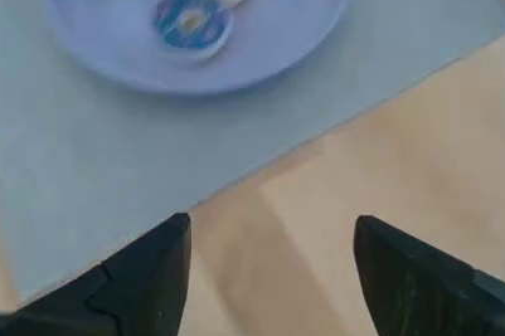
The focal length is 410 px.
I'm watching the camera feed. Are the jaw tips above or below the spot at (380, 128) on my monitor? below
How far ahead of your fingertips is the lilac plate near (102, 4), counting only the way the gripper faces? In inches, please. roughly 8.4 in
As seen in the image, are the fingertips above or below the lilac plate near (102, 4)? below
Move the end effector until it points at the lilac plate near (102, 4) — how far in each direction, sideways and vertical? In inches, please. 4.1 in left; 2.6 in up
